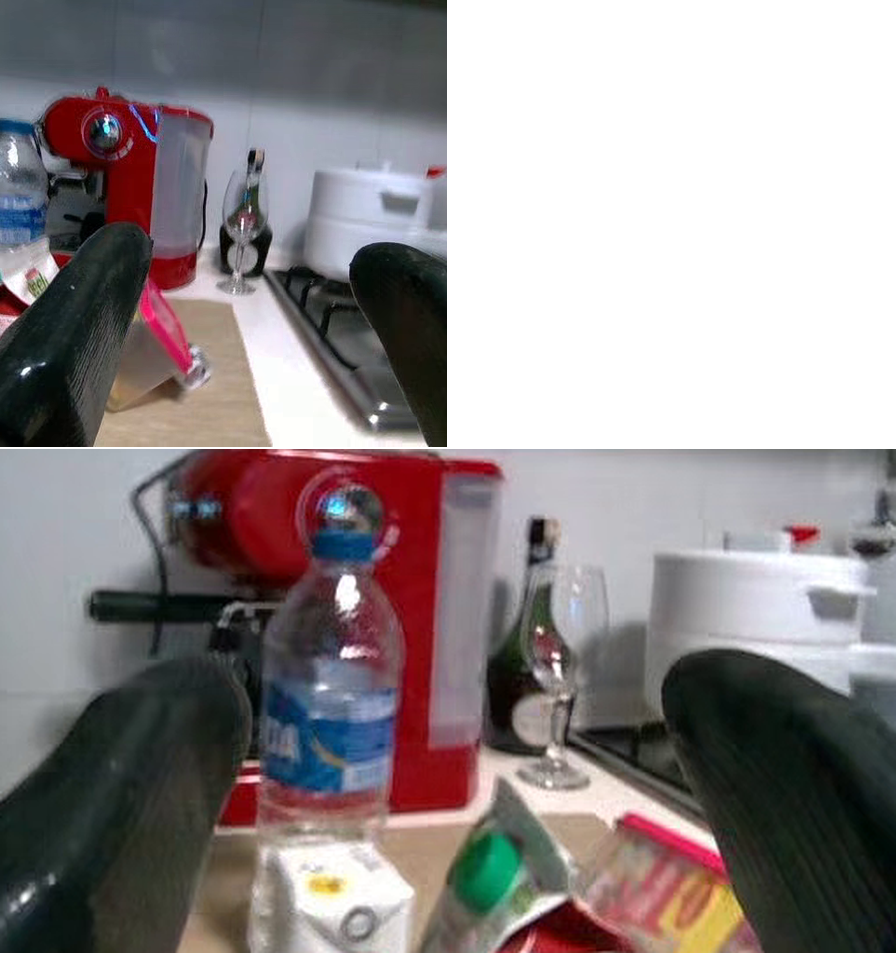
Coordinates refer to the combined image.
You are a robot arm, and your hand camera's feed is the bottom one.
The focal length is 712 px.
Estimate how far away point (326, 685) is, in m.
0.297
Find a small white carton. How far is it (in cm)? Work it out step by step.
Location: (331, 921)
Opposite edges: (272, 929), (407, 939)
Size in pixels = sqrt((407 - 272)**2 + (939 - 929)**2) = 135 px
Actual size ~ 4.3 cm
Distance from the camera = focal length * actual size / size in pixels = 712 * 4.3 / 135 = 22.7 cm
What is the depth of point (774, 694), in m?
0.078
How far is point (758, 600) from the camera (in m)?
0.612
